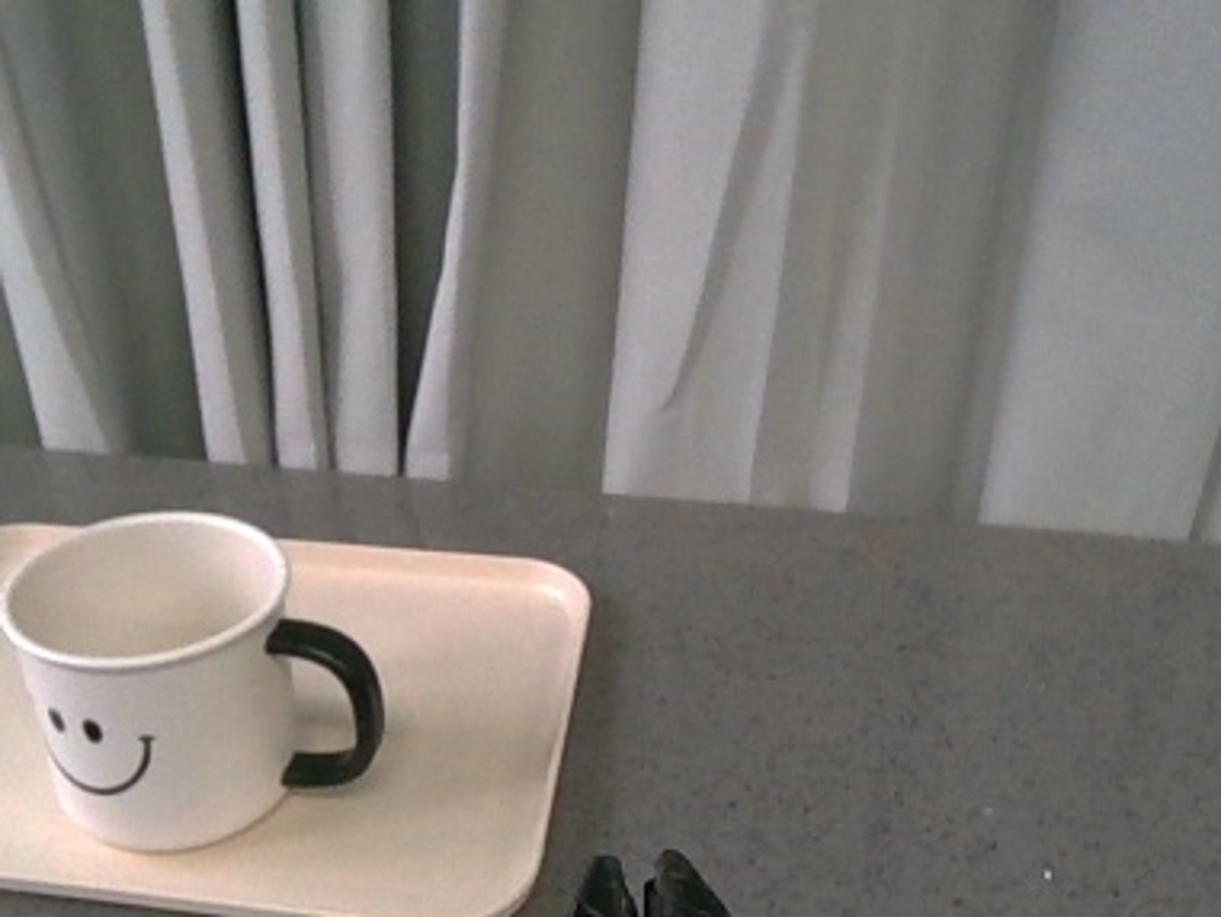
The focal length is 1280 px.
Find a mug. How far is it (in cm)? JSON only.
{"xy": [145, 623], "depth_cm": 47.5}
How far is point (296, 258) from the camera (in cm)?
62.2
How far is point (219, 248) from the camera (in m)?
0.629
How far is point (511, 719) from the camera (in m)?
0.508
